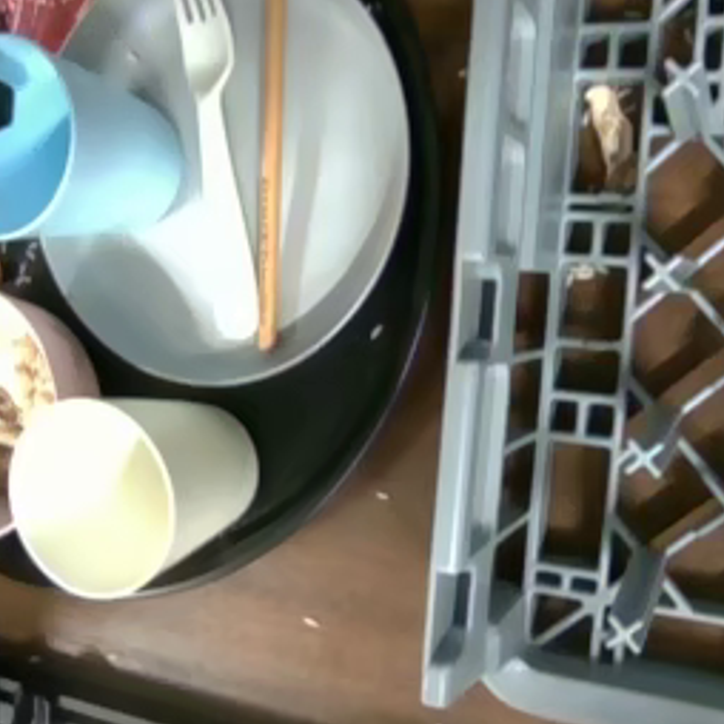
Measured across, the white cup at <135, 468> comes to 3.9 inches.
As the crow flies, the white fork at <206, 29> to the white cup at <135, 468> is 7.7 inches.
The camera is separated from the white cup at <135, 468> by 14.5 inches.
